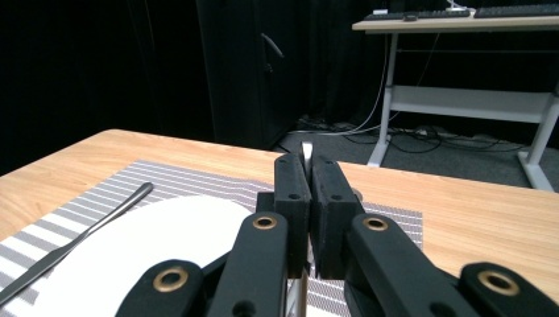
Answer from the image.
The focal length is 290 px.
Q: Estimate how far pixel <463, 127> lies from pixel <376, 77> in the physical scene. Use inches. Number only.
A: 25.0
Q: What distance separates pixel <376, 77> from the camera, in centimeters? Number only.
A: 182.9
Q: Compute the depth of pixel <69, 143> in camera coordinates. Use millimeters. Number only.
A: 1242
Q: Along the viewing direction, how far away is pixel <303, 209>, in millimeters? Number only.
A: 77
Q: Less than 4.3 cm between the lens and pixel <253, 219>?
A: no
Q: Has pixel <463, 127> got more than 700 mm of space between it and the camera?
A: yes
